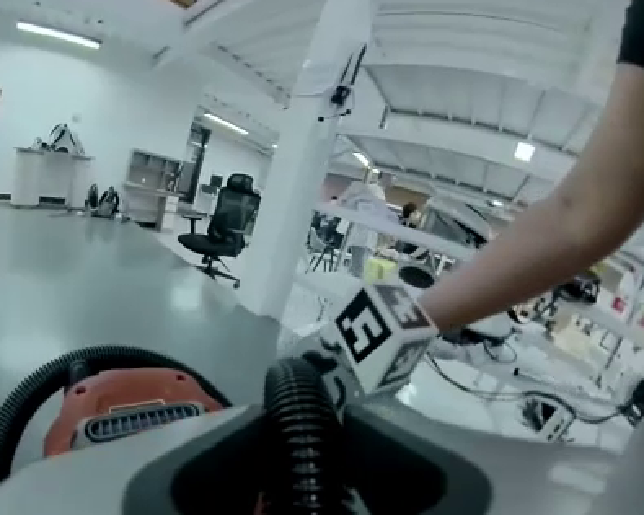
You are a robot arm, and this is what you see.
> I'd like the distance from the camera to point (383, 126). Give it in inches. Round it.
Estimated at 70 in.
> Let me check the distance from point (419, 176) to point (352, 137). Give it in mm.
Around 593 mm.
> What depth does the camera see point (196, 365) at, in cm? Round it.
It's roughly 83 cm from the lens.
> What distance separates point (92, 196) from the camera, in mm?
2443 mm from the camera.
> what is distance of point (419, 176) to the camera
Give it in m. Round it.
1.63 m or so.
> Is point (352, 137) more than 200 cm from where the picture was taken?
No
